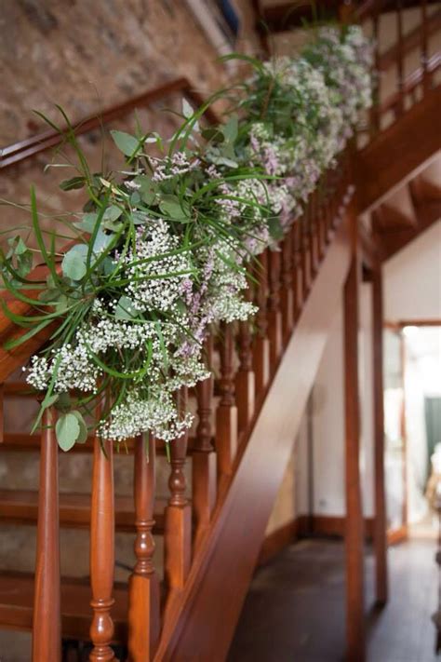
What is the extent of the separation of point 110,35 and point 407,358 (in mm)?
5652

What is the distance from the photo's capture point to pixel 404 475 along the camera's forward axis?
6742 mm

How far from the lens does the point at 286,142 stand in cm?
187

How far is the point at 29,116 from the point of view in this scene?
300cm

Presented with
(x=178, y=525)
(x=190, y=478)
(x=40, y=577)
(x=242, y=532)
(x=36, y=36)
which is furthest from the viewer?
(x=36, y=36)

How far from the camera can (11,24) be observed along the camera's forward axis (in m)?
2.88

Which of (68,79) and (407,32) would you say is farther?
(407,32)

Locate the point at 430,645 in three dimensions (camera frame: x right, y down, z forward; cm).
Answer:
(116, 175, 378)

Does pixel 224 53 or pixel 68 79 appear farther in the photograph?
pixel 224 53

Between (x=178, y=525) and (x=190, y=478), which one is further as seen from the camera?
(x=190, y=478)

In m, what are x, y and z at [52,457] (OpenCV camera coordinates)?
(-0.28, 0.21, 1.15)

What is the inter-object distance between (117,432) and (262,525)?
105cm

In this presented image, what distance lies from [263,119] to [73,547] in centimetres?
137

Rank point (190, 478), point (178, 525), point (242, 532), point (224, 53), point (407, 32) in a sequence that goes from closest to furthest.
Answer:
1. point (178, 525)
2. point (242, 532)
3. point (190, 478)
4. point (224, 53)
5. point (407, 32)

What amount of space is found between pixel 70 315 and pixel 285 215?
3.33ft

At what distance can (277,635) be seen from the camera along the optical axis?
3896mm

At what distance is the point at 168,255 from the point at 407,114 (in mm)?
2984

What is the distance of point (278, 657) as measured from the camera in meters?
3.55

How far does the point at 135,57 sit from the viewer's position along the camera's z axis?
13.2 feet

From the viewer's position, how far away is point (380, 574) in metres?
4.69

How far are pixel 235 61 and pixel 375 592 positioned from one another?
4.25 meters

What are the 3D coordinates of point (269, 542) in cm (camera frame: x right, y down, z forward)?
(41, 179, 578)

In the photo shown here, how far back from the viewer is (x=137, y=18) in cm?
405
